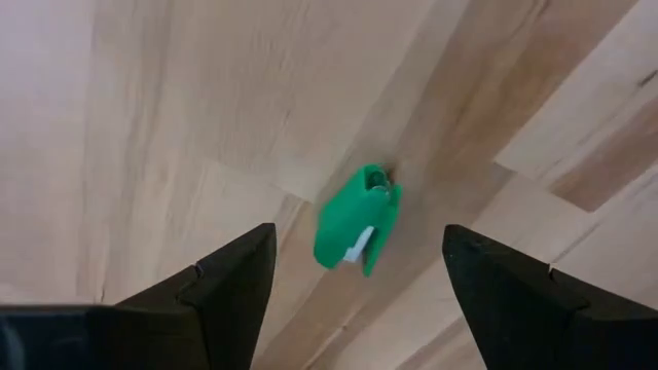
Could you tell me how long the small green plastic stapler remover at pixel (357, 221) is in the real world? ~1.6 in
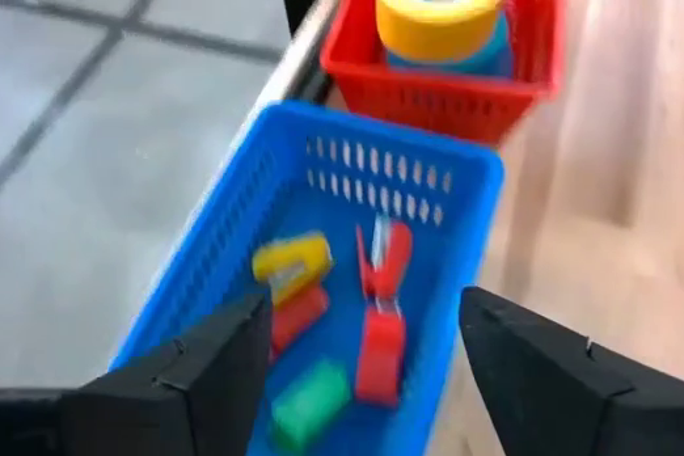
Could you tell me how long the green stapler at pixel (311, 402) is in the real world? ~1.6 in
